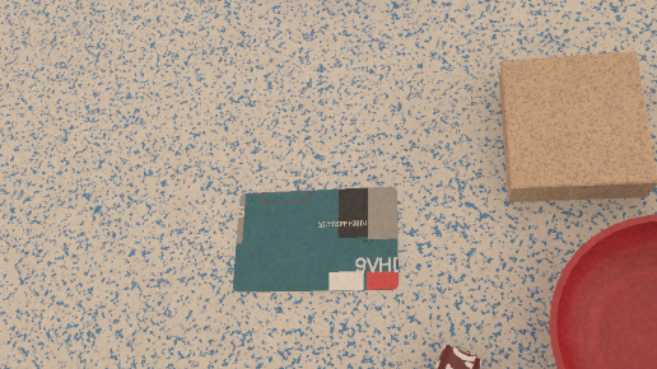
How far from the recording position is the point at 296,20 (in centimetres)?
36.4

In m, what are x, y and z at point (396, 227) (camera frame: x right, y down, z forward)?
(0.035, 0.022, 0.306)

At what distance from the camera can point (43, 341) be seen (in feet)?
1.069

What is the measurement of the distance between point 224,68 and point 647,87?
0.769 ft

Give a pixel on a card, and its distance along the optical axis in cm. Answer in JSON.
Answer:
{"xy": [317, 241], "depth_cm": 31.3}

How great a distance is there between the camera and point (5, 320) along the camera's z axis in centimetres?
33.5

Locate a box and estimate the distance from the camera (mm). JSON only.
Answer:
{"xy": [576, 129], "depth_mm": 283}

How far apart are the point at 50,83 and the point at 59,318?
0.496 ft

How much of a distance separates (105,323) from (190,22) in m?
0.188

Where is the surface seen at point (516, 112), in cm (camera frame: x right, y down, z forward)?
(9.2, -3.5, 29.2)

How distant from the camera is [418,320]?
289 millimetres

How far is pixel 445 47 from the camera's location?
337 mm

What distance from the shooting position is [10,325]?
333 millimetres

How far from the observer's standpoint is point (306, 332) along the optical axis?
11.75 inches

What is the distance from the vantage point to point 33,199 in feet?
1.176

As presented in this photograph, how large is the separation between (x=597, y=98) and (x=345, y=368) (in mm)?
177
